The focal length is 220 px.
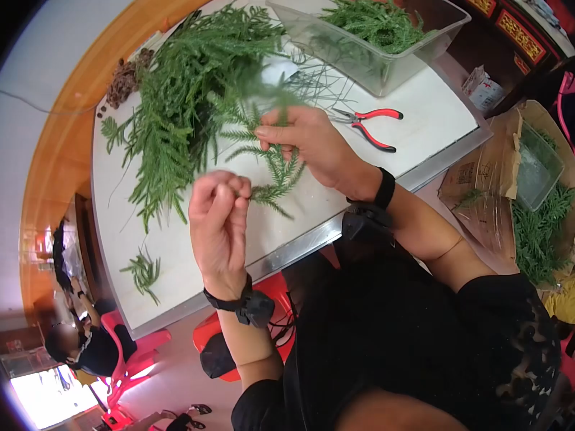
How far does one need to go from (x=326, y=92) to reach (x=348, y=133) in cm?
10.1

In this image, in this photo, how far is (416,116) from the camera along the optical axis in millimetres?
319

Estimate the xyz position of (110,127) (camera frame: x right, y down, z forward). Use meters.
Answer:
(-0.683, -0.335, 0.584)

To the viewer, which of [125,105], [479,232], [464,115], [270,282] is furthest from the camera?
[270,282]

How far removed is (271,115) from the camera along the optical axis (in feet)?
0.756

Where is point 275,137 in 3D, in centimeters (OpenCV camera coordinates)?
(-1.3, -8.2, 22.3)

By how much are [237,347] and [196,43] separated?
0.560 m

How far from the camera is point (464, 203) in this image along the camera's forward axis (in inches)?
28.86

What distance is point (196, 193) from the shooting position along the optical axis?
211 mm

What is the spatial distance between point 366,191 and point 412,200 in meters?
0.071

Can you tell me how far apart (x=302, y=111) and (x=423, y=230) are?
0.213m

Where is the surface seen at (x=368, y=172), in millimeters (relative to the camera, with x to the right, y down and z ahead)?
(86, -46, 220)

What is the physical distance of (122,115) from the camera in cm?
61.1

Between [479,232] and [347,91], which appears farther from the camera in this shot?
[479,232]

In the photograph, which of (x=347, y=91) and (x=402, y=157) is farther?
(x=347, y=91)

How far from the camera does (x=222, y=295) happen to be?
0.807 feet

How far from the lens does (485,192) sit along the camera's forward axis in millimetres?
583

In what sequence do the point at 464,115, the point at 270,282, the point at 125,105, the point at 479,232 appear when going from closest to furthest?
the point at 464,115
the point at 125,105
the point at 479,232
the point at 270,282

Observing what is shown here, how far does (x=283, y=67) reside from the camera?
366 millimetres

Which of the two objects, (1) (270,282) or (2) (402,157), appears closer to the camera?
(2) (402,157)

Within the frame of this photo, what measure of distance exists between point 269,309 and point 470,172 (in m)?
0.977

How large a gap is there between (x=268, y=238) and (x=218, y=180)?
0.196 metres

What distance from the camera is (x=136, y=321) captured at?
1.446ft
